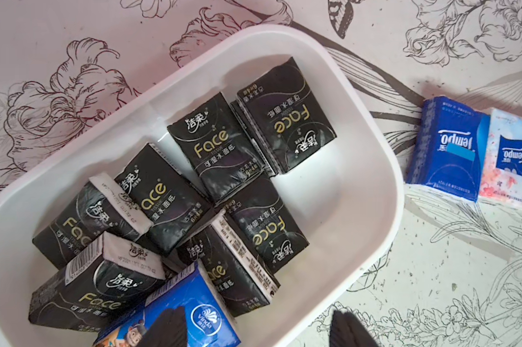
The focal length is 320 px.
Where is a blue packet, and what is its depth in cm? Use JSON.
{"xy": [446, 165], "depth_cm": 25.7}
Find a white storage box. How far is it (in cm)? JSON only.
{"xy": [340, 192], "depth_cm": 26.7}
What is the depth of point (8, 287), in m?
0.185
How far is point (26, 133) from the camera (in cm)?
23.8
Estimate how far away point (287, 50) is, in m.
0.223
